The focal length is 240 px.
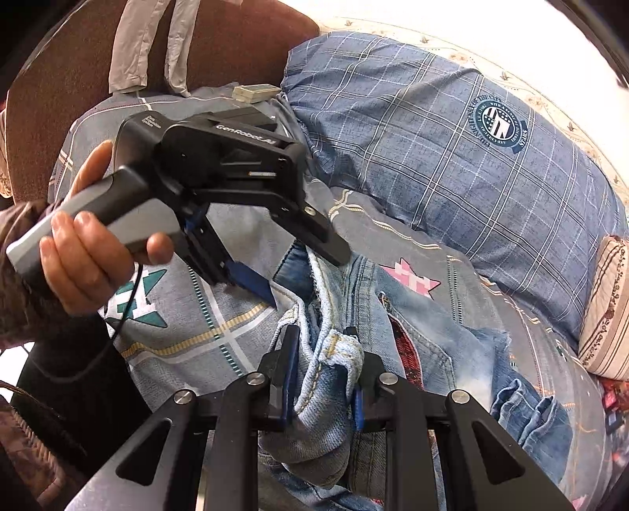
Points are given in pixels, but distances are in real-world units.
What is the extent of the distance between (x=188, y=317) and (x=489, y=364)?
288mm

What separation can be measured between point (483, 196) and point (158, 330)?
0.576m

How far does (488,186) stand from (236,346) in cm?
53.2

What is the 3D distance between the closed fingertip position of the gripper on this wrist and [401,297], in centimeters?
10.5

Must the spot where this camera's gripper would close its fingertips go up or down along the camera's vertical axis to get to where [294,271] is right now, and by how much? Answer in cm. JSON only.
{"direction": "up", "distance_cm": 3.5}

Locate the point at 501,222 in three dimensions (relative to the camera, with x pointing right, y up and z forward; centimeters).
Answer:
(38.6, 9.5, 40.1)

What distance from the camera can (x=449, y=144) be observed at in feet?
1.358

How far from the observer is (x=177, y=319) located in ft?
0.598

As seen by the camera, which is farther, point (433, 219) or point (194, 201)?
point (433, 219)

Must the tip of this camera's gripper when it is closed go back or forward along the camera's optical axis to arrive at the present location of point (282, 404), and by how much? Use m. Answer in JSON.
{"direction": "back", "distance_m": 0.057}

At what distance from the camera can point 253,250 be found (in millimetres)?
265

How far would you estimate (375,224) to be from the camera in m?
0.422

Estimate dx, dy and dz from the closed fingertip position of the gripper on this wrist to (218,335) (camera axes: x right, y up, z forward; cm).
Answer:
(-8.5, -2.0, 5.6)

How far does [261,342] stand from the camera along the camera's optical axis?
190 mm

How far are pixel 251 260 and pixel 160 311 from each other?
11.1 centimetres

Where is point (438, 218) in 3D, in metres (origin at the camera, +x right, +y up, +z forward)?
(0.250, 0.102, 0.457)

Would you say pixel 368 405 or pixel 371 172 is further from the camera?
pixel 371 172

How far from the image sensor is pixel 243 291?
218 mm

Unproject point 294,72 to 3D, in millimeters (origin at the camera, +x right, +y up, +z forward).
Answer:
(-69, 553, 519)

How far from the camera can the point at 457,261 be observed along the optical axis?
388 millimetres

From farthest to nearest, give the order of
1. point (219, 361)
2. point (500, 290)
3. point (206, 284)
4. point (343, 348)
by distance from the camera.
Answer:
point (500, 290), point (206, 284), point (219, 361), point (343, 348)

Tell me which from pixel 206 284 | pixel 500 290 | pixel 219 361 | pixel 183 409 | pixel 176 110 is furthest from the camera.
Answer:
pixel 500 290

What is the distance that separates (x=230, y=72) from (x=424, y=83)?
491 mm

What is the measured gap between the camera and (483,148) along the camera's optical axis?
1.273ft

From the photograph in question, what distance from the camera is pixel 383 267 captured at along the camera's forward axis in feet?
1.031

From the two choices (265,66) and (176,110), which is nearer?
(176,110)

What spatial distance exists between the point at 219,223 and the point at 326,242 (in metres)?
0.207
